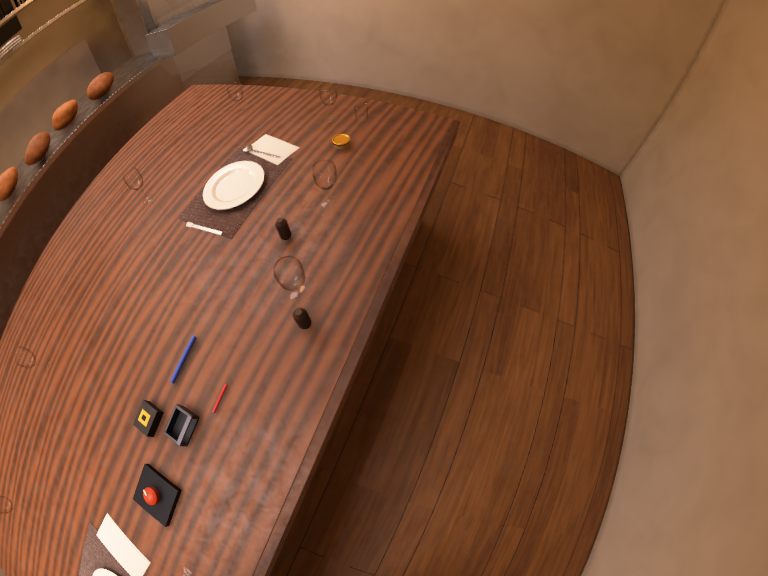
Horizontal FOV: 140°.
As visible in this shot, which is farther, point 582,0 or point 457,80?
point 457,80

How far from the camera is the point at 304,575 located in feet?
3.430

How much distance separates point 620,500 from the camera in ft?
3.592

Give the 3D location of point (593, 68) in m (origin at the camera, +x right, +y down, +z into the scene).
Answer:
(1.641, -1.720, 1.641)

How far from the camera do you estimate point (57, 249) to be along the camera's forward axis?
95.4 cm

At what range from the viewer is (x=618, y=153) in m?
2.145

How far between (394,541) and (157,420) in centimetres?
118.2

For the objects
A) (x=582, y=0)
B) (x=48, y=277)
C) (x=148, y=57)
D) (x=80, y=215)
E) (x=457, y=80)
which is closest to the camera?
(x=48, y=277)

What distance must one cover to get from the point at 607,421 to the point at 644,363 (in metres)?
0.437

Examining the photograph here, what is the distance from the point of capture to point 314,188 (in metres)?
1.073

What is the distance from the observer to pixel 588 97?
1.876 metres

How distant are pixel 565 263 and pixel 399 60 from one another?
2.212 meters

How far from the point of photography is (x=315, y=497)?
124.4cm

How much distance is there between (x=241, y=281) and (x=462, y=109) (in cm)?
260.6

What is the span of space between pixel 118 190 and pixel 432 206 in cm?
185.8

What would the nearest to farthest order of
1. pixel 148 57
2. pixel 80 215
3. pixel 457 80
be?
1. pixel 80 215
2. pixel 148 57
3. pixel 457 80

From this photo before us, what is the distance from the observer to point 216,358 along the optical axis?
2.614ft

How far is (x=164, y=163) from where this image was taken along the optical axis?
1.164 m

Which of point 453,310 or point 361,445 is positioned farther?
point 453,310

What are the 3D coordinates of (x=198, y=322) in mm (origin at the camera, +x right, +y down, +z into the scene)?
(-567, 105, 841)

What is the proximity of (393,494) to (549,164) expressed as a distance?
265.3 cm

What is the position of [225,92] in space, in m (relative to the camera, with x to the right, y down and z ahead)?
(-0.934, -1.152, 1.435)

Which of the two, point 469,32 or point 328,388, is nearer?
point 328,388
